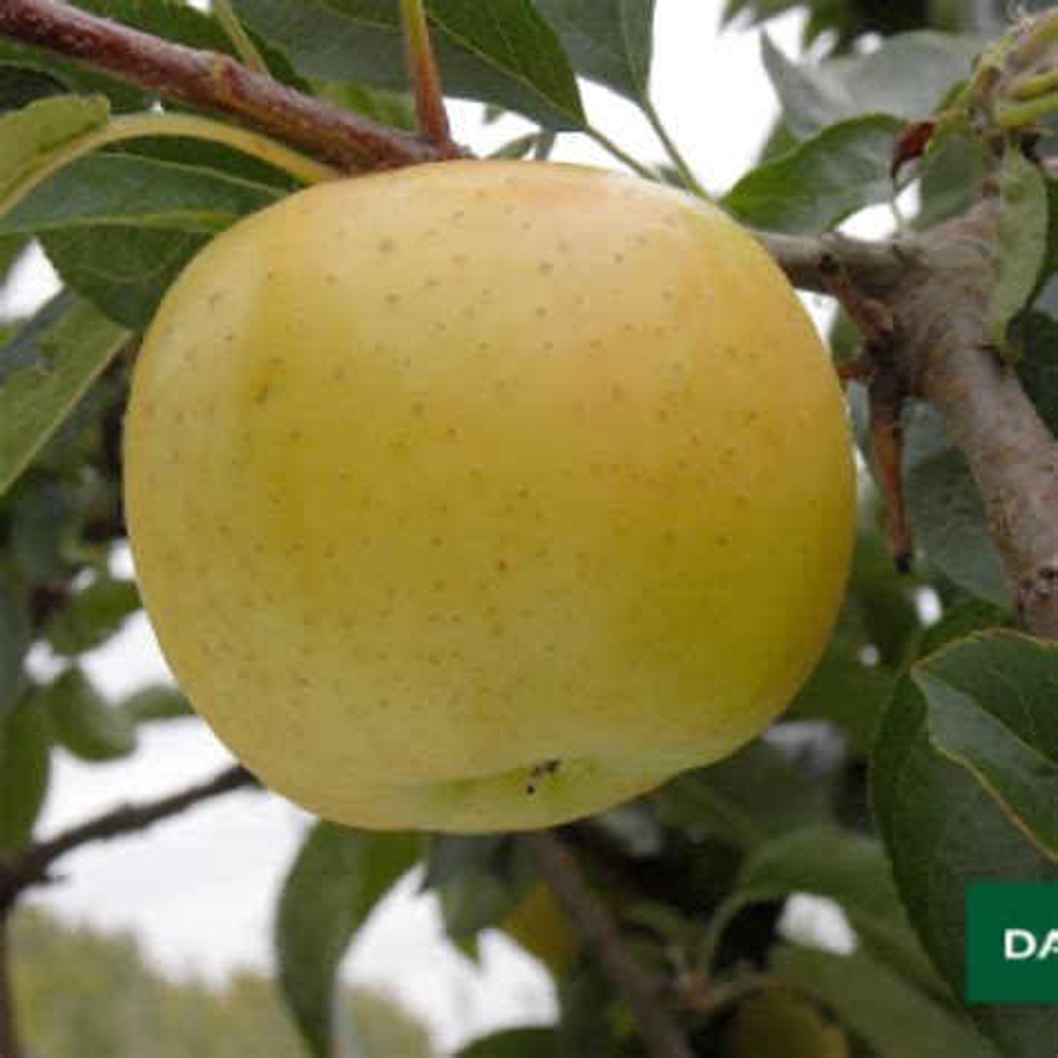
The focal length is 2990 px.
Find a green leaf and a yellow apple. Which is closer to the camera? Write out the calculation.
Green leaf: pixel (869, 79), depth ≈ 49.8 cm
Yellow apple: pixel (487, 489), depth ≈ 31.2 cm
Depths: 31.2 < 49.8
Closer: yellow apple
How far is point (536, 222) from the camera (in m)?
0.324
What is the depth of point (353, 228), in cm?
32.4
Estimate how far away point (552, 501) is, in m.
0.313
